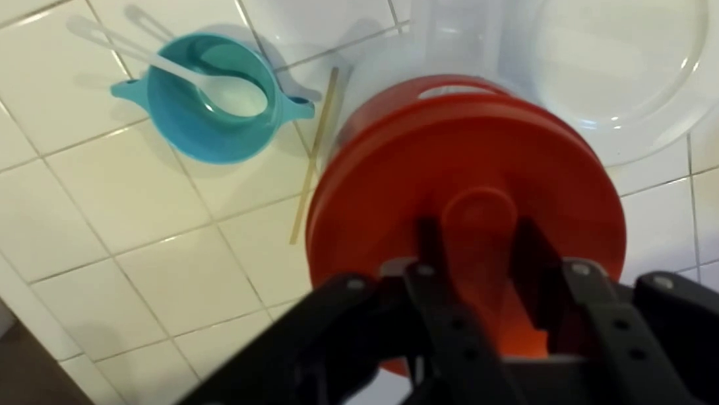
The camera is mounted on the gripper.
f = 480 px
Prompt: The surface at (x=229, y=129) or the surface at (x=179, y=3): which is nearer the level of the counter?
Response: The surface at (x=179, y=3)

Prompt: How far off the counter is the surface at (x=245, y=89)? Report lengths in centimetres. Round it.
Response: About 2cm

